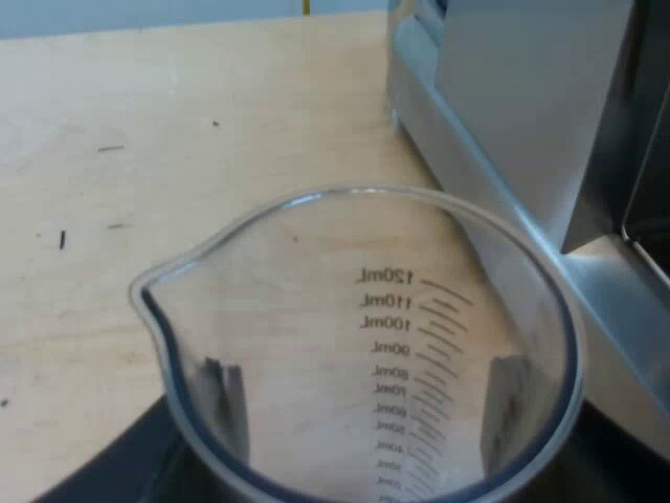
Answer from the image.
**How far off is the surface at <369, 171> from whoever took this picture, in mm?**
Maybe 322 mm.

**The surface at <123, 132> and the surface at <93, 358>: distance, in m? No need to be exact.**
Just about 0.15 m.

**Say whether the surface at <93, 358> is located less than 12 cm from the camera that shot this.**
no

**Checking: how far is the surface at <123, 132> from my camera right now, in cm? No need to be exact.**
34 cm from the camera.

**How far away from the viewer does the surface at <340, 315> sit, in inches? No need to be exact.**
4 in from the camera.

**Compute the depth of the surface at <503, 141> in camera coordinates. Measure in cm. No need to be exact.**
The surface at <503, 141> sits about 23 cm away.

